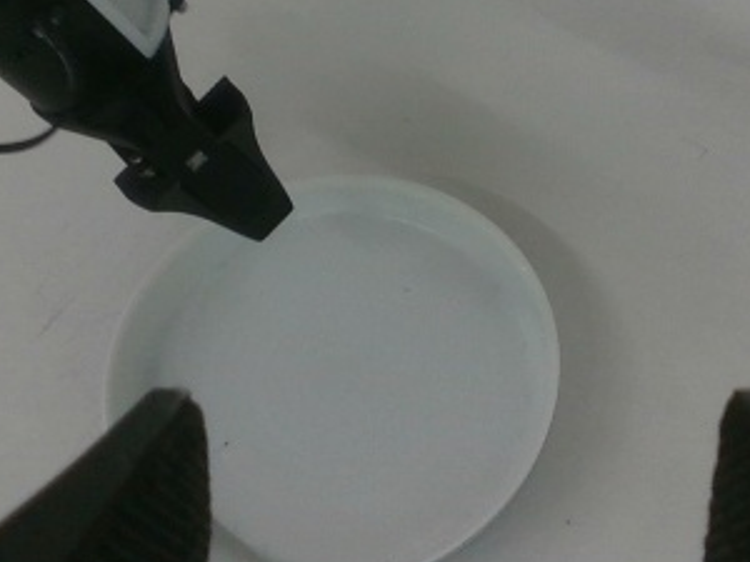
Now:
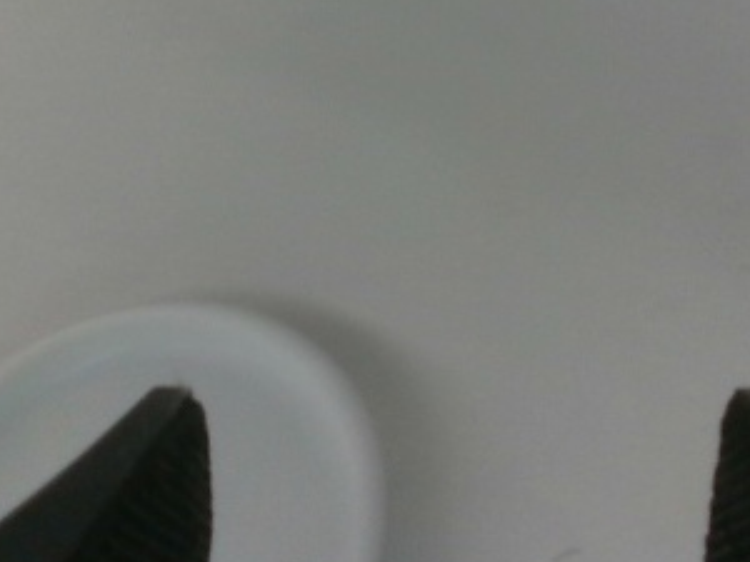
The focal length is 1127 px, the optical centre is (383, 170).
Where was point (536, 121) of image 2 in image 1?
out of view
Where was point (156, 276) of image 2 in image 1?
[378, 149]
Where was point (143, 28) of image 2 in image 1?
out of view
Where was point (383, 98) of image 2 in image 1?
[613, 20]
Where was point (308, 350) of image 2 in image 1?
[513, 237]
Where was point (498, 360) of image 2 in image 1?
[694, 277]
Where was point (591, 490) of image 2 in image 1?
out of view
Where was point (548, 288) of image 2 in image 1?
out of view
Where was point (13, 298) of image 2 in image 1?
hidden
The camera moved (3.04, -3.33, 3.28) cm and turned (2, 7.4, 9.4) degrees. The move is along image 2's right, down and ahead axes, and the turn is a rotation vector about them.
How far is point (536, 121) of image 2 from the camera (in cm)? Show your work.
Match in image 1: out of view, so can't triangulate
Depth by eye ≈ 54.6 cm
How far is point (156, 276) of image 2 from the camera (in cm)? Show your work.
Match in image 1: (378, 149)
Lens distortion: small
Without the rotation = (378, 149) rotated by (-2, -7.4, -9.4) degrees = (232, 201)
Parallax in x = 232 - 156 = 76 px
Pixels from centre = 232 - 383 = -151 px
Depth = (focal length × move right - pixels from centre × move ahead) / parallax = (1127 × 3.04 - (-151) × 3.28) / 76 = (3426.08 - (-495.28)) / 76 = 3921.36 / 76 = 51.6 cm
